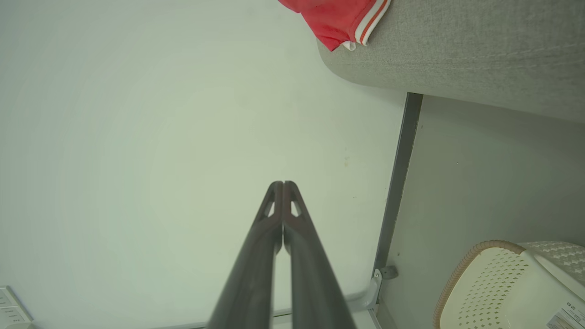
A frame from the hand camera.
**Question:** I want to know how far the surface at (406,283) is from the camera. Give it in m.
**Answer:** That's 0.785 m.

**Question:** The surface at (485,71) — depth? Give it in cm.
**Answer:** The camera is 14.9 cm from the surface at (485,71).

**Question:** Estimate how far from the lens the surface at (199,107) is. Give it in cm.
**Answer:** I'd estimate 54.3 cm.

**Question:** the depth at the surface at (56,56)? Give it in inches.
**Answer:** The depth is 17.1 in.

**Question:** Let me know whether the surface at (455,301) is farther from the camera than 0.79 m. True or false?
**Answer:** false

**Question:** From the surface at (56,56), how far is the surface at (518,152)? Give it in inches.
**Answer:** They're about 36.8 in apart.

